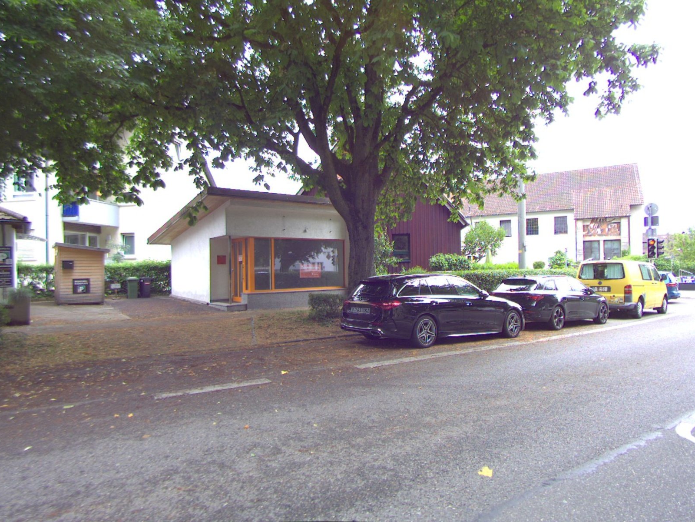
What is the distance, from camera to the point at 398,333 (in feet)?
27.3

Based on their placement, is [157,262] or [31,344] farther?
[157,262]

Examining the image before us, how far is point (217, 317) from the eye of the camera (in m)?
11.7

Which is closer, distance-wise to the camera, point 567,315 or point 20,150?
point 20,150

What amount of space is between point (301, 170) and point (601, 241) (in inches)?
2013

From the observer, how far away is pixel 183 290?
59.1ft

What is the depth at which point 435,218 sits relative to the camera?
2189 cm

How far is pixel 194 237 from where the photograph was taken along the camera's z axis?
55.4ft

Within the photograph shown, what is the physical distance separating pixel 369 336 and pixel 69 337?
6326 millimetres

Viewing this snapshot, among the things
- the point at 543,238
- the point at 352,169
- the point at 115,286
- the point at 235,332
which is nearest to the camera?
the point at 235,332

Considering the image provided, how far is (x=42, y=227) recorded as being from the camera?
767 inches

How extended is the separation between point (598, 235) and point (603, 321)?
148 ft

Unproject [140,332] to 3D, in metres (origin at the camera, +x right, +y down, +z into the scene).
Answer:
(-4.70, 1.54, 9.44)

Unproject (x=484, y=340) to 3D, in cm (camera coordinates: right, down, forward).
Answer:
(291, 163, 928)

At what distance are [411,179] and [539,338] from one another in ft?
15.1

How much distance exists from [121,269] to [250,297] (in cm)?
834

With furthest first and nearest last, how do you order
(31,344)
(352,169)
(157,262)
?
(157,262)
(352,169)
(31,344)

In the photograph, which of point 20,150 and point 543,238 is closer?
point 20,150

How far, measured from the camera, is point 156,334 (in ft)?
30.2

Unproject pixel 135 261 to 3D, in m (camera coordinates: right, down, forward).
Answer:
(-9.98, 0.02, 19.66)

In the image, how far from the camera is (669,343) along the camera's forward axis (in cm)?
910

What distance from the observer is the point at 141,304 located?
15.1 m

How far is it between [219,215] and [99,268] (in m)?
5.61
